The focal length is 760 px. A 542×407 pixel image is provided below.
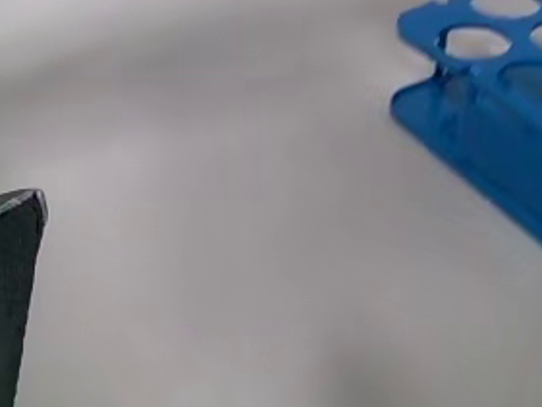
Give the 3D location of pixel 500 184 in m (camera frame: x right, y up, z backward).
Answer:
(0.082, 0.007, -0.276)

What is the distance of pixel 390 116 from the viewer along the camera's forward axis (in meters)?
0.32

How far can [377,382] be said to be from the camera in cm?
21.6

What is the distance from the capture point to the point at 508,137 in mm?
266

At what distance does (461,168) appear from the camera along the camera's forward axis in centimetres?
28.7

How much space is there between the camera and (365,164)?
298 millimetres

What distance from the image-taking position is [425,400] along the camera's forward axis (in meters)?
0.21

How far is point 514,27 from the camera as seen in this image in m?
0.29

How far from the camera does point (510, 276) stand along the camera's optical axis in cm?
25.0

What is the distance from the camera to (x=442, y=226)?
271 mm
